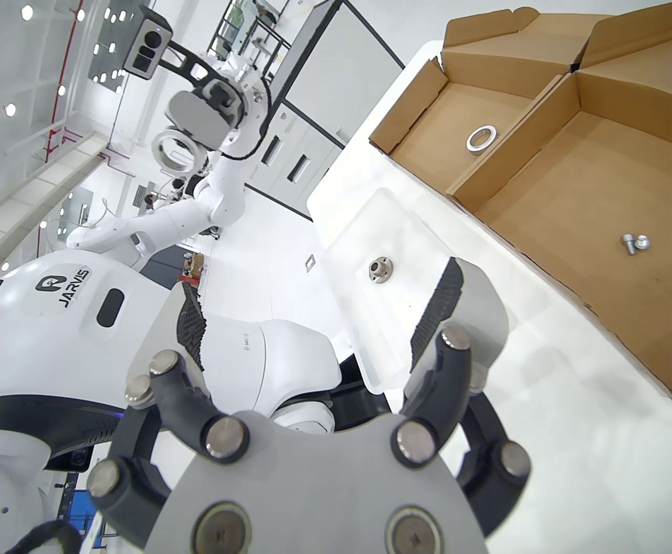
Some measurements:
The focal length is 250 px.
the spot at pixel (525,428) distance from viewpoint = 26 centimetres.
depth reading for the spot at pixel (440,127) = 52 centimetres.
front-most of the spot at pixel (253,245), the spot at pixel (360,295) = The spot at pixel (360,295).
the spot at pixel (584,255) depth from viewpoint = 27 centimetres.
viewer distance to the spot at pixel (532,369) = 28 centimetres.
